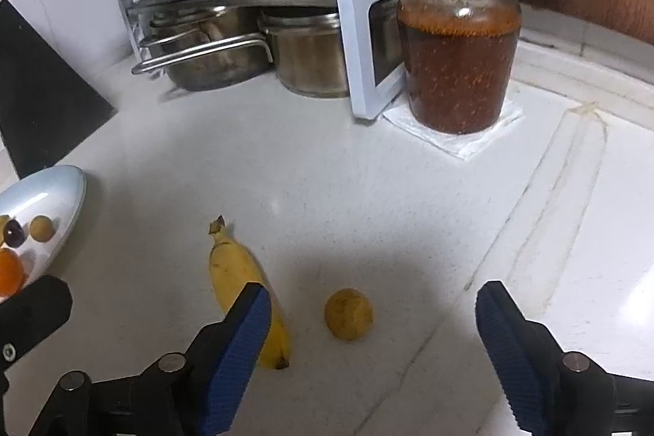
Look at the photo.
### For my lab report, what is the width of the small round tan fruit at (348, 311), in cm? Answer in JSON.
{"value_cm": 2.6}

